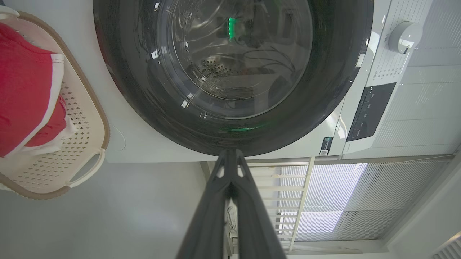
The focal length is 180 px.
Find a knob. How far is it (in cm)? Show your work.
Location: (403, 34)
Edge pixels: (401, 53), (409, 21)
Size in pixels = √((409 − 401)² + (53 − 21)²) = 33 px
Real size ≈ 5.8 cm
Depth = focal length × real size / size in pixels = 180 × 5.8 / 33 = 31.6 cm
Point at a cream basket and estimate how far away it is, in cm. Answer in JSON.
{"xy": [86, 119], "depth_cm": 41.3}
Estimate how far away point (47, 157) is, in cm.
36.6
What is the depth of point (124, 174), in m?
0.675
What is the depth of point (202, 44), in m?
0.375
